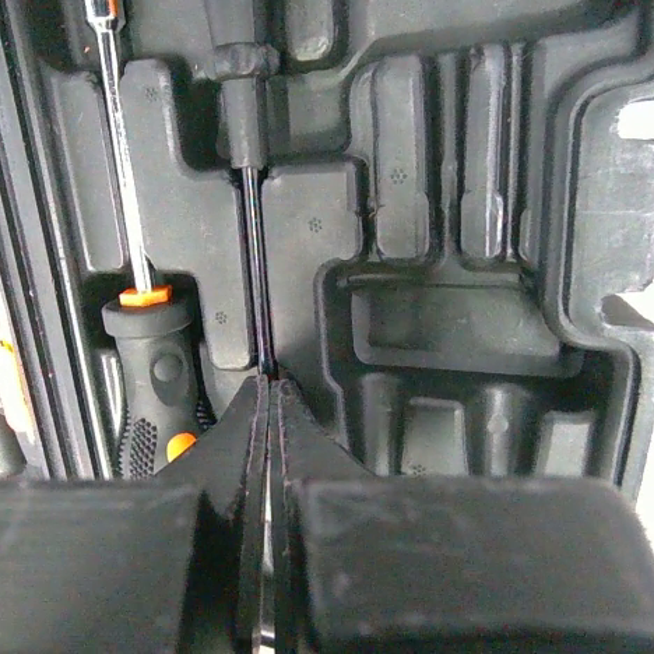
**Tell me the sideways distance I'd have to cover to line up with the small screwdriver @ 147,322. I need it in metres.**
Left by 0.031 m.

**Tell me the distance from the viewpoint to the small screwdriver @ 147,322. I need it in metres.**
0.140 m.

